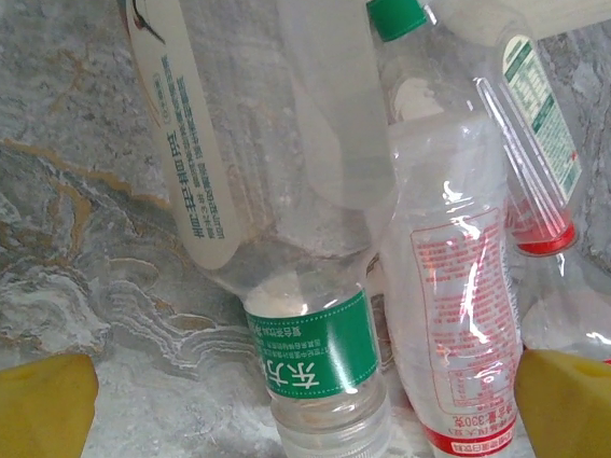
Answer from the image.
1. Stretching a string straight from the camera to each, which of the red-printed bottle at (578,313) or the white cap at (343,453) needs less string? Format: JSON
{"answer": "the white cap"}
2. Listing them left to right as the camera sees them, which should I name first, the red-printed bottle at (578,313) or the white cap at (343,453)? Format: JSON
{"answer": "the white cap"}
3. If you flipped this picture across its vertical axis, on which side of the white cap at (343,453) would the red-printed bottle at (578,313) be: left or right? Format: JSON
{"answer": "left"}
